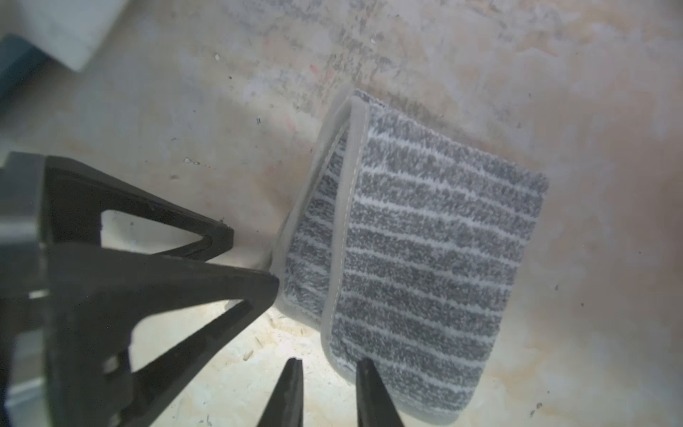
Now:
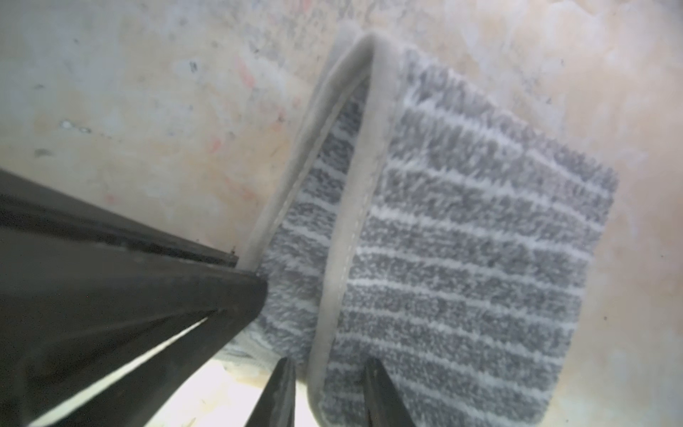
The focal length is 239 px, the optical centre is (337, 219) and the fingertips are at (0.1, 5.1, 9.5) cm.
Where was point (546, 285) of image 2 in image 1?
[487, 255]
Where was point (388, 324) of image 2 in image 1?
[377, 287]
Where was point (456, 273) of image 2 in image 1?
[422, 247]
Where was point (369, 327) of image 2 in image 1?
[364, 287]
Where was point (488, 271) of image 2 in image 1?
[445, 245]
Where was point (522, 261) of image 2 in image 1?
[467, 236]
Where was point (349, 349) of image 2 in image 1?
[349, 304]
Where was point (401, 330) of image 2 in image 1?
[387, 292]
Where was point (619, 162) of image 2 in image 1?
[586, 171]
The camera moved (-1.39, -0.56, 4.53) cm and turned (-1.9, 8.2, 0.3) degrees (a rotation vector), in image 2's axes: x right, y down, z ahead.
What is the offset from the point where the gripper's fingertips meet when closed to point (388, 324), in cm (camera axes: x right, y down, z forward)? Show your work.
Match in image 1: (377, 287)
Lens distortion: small
Corrected for the turn = (377, 287) rotated by (1.9, -8.2, -0.3) degrees = (343, 278)
Parallax in y = 278 - 324 = -46 px
Pixels from centre = 278 - 219 = 59 px
Depth = (focal length * move down - pixels from centre * move ahead) / parallax = (239 * (-0.56) - 59 * 4.53) / (-46) = (-133.84 - 267.27) / (-46) = -401.11 / (-46) = 8.7 cm
Right of the camera ≈ 1.8 cm
Down from the camera ≈ 3.6 cm
From the fingertips = (right, down, depth) - fingertips = (1.8, 3.6, 8.7) - (0.1, 5.1, 9.5) = (1.7, -1.5, -0.8) cm
Between the fingers? maybe
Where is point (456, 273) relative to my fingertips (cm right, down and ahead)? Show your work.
Match in image 1: (422, 247)
Lens distortion: small
Corrected for the turn = (422, 247) rotated by (1.9, -8.2, -0.3) degrees = (385, 238)
Parallax in x = 385 - 456 = -71 px
Pixels from centre = 385 - 337 = 48 px
Depth = (focal length * move right - pixels from centre * move ahead) / parallax = (239 * (-1.39) - 48 * 4.53) / (-71) = (-332.21 - 217.44) / (-71) = -549.65 / (-71) = 7.7 cm
Right of the camera ≈ 3.9 cm
Down from the camera ≈ 1.6 cm
From the fingertips = (right, down, depth) - fingertips = (3.9, 1.6, 7.7) - (0.1, 5.1, 9.5) = (3.8, -3.5, -1.8) cm
Between the fingers? no
